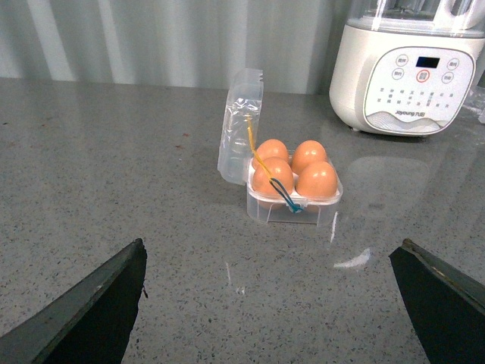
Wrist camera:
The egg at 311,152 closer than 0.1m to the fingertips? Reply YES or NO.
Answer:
NO
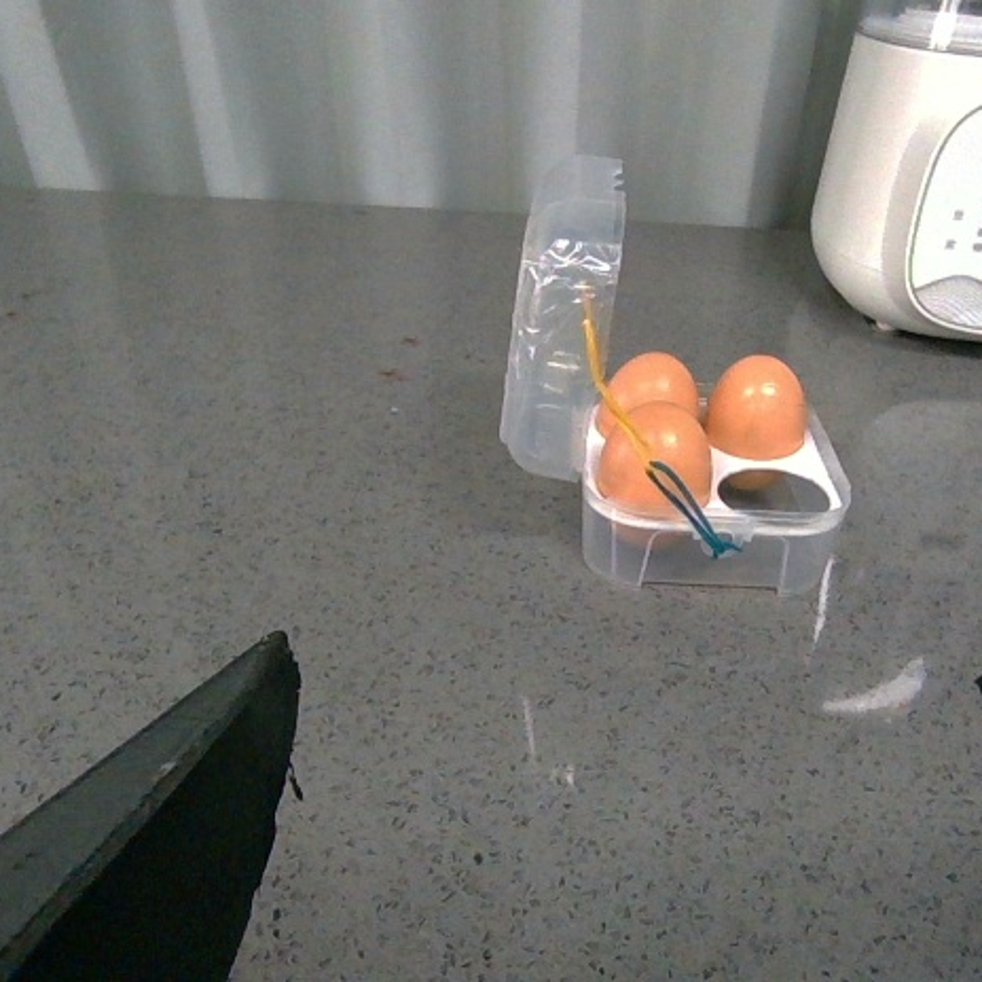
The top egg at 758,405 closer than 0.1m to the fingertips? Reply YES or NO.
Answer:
NO
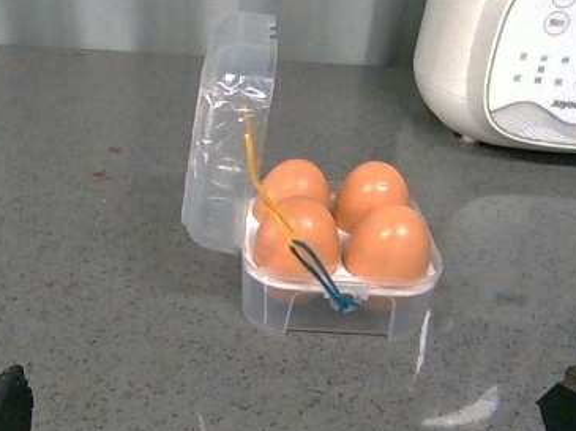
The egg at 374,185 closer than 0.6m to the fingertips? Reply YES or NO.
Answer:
YES
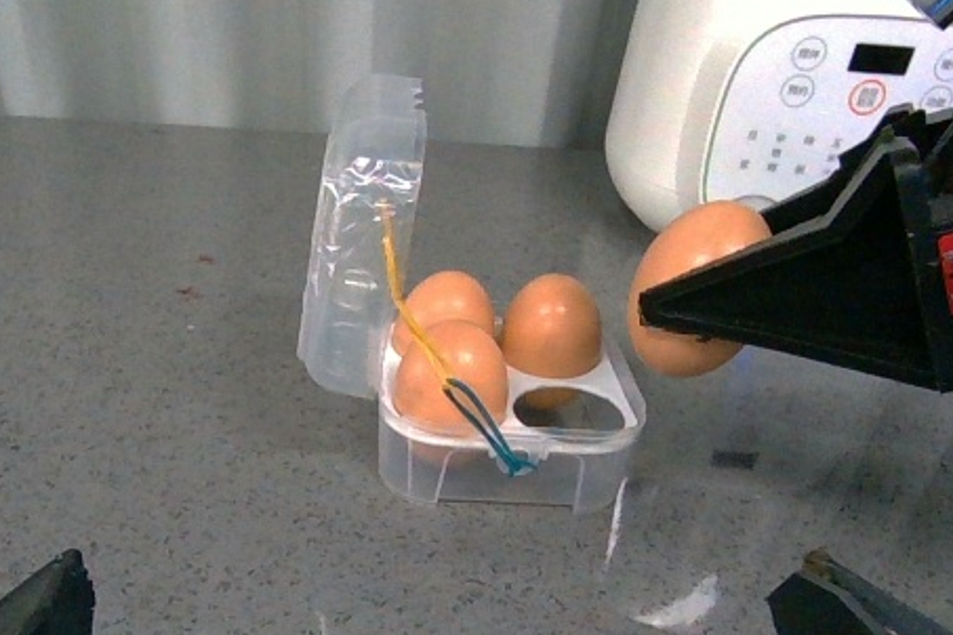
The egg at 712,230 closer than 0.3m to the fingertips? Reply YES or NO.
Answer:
YES
